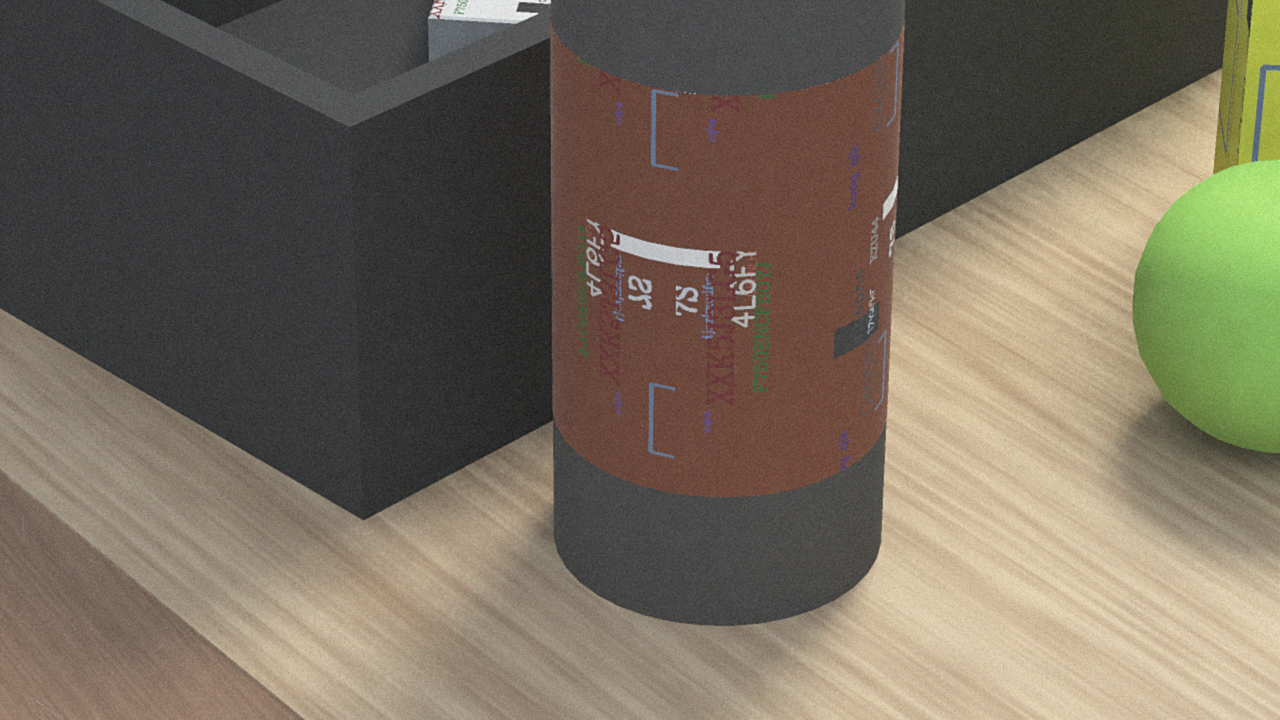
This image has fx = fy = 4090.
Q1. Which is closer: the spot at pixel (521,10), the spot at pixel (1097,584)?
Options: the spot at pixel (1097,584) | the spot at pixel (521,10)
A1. the spot at pixel (1097,584)

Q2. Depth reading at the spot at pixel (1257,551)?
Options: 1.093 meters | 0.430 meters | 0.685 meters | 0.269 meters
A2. 1.093 meters

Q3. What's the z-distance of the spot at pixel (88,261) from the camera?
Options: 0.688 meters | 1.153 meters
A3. 1.153 meters

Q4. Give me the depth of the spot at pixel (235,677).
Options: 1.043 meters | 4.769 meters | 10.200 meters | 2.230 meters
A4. 1.043 meters

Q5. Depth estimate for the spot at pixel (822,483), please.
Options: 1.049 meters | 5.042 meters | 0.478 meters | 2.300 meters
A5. 1.049 meters

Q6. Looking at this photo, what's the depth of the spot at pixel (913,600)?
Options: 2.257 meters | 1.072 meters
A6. 1.072 meters

